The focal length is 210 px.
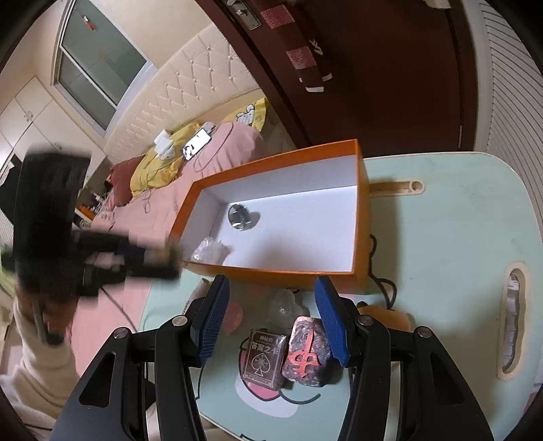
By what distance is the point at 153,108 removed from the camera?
0.91 metres

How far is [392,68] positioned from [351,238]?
2.071 feet

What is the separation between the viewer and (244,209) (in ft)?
0.96

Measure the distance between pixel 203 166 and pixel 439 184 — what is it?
0.73 metres

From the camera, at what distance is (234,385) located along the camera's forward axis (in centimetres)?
17.9

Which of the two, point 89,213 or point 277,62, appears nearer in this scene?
point 277,62

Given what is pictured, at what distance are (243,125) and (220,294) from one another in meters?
0.75

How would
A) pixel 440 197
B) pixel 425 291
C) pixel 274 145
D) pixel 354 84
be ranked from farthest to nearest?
1. pixel 274 145
2. pixel 354 84
3. pixel 440 197
4. pixel 425 291

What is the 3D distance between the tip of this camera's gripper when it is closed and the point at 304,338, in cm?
6.2

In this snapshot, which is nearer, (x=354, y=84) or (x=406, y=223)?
(x=406, y=223)

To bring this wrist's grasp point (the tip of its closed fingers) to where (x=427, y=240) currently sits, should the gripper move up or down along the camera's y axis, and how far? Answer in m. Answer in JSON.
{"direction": "up", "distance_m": 0.025}

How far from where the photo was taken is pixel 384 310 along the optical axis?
0.13m

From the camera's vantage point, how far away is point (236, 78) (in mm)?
663

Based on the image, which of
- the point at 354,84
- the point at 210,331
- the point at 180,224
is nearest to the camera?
the point at 210,331

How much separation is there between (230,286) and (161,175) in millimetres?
808

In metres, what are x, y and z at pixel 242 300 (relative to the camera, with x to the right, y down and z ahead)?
(-0.033, 0.085, 0.234)

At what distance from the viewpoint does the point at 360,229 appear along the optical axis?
14.8cm

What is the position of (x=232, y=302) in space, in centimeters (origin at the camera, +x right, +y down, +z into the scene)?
(-4.5, 9.0, 23.9)

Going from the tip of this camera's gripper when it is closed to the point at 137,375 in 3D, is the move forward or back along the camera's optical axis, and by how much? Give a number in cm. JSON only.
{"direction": "back", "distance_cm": 7.5}

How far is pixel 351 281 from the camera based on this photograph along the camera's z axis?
0.14 meters

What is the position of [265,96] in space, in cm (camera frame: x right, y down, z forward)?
(-1.9, -51.7, 71.0)

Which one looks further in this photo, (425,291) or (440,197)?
(440,197)

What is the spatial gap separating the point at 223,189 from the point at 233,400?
0.934 feet

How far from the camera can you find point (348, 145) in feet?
0.59

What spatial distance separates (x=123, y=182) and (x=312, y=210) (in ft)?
4.82

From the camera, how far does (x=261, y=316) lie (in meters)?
0.21

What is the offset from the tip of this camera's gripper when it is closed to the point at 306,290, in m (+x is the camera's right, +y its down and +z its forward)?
(0.035, 0.024, 0.065)
